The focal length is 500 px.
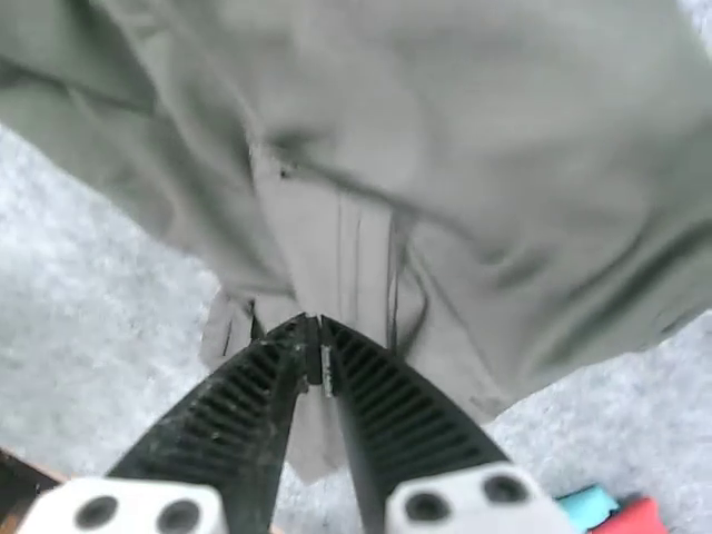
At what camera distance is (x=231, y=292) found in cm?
19.4

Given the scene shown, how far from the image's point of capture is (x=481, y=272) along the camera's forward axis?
0.606 ft

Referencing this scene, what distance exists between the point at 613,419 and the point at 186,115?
216 mm

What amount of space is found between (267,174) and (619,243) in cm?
12.4

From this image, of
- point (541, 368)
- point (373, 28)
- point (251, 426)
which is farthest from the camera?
point (541, 368)

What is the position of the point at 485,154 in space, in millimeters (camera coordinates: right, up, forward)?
(45, 35, 167)

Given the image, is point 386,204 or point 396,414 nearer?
point 396,414

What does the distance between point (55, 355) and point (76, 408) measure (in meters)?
0.032

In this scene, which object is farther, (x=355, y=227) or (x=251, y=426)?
(x=355, y=227)

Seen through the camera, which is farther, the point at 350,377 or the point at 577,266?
the point at 577,266

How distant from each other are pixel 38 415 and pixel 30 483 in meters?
0.046

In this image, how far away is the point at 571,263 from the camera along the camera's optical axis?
180 millimetres

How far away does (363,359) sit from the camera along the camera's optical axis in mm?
116

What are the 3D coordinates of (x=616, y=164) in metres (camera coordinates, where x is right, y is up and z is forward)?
(0.088, 0.032, 0.166)

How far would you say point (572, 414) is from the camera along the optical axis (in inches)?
8.86

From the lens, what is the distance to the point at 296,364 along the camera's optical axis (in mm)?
117

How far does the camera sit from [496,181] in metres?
0.171

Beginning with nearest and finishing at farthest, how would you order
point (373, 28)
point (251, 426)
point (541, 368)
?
point (251, 426), point (373, 28), point (541, 368)

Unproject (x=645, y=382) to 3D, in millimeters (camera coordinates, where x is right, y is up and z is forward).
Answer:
(126, -52, 216)

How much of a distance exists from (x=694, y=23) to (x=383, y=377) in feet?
0.455

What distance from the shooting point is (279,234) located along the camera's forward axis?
0.572 feet

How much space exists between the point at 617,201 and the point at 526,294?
0.043 meters

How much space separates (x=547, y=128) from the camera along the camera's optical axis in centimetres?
16.1
